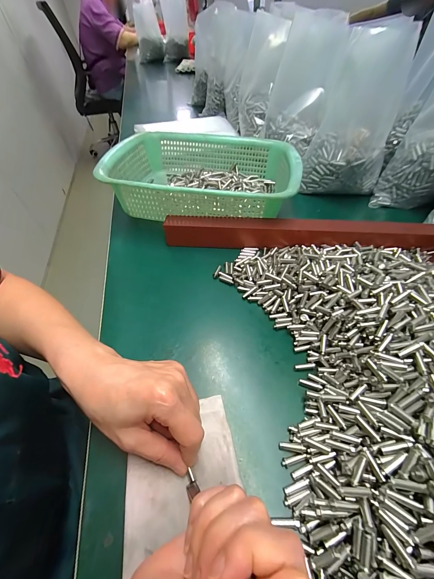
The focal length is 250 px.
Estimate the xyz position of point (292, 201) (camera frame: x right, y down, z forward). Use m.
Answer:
(0.151, -0.174, 0.501)

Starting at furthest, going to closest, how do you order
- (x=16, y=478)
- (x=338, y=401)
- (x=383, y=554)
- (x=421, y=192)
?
1. (x=421, y=192)
2. (x=338, y=401)
3. (x=16, y=478)
4. (x=383, y=554)

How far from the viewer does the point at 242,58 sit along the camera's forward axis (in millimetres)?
697

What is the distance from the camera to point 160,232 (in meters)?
0.422

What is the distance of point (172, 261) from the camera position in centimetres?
44.7

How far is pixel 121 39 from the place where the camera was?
1.733m

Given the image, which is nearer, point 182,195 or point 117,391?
point 117,391

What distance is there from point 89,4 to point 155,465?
262.5 cm

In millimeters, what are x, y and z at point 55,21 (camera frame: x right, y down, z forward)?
(-1075, -1780, 1725)

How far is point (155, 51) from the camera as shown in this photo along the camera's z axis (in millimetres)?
1352

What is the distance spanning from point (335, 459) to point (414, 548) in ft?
0.190

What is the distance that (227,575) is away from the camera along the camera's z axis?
0.099 meters

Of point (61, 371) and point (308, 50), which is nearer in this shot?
point (61, 371)

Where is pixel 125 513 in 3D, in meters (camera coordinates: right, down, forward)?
(-0.067, 0.164, 0.176)

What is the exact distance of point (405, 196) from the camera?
41.7 centimetres

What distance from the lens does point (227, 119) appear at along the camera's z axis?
0.695 meters

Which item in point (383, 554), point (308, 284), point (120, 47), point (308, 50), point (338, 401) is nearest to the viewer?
point (383, 554)

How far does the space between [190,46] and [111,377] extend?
5.438 ft

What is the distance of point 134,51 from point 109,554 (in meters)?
2.422

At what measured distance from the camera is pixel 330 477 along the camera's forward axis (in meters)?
0.177

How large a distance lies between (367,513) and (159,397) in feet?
0.508

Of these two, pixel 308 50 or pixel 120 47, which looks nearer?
pixel 308 50
